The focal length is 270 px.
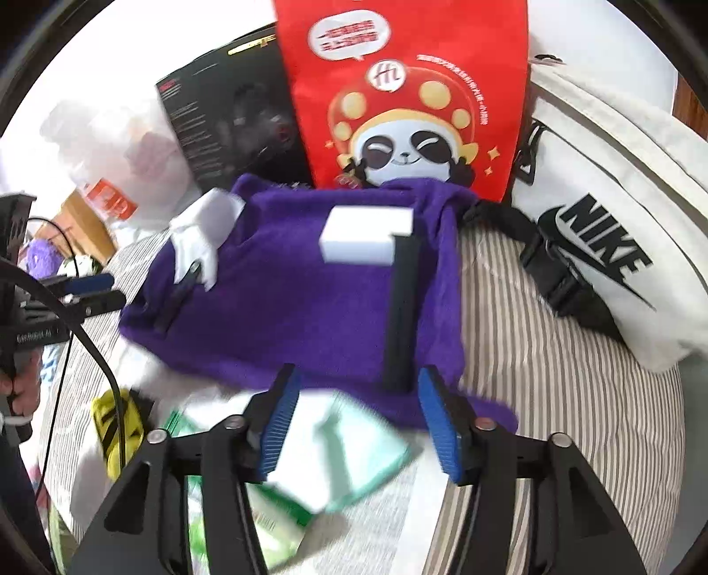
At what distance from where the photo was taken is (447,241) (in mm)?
219

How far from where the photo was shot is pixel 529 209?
22.8cm

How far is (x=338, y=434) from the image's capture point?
5.81 inches

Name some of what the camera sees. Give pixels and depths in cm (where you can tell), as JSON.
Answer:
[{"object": "white Nike bag", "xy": [620, 221]}, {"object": "sponge", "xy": [365, 237], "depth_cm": 23.2}]

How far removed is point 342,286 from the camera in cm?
24.2

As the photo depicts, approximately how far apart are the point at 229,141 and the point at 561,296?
413mm

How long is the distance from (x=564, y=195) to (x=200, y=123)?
426 millimetres

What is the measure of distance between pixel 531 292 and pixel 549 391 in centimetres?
9.7

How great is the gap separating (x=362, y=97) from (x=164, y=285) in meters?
0.301

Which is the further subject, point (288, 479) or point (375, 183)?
point (375, 183)

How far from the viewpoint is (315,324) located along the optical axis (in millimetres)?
223

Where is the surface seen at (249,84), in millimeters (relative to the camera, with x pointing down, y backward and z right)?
(-241, -214, -122)

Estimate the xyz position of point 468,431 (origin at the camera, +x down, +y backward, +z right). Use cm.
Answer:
(3.9, -7.0, 3.3)

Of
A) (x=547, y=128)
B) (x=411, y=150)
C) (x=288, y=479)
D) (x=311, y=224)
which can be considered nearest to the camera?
(x=288, y=479)

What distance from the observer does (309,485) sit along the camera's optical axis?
0.425 ft

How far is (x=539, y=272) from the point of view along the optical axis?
213 mm

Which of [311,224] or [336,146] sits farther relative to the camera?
[311,224]

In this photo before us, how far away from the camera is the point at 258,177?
1.076 ft
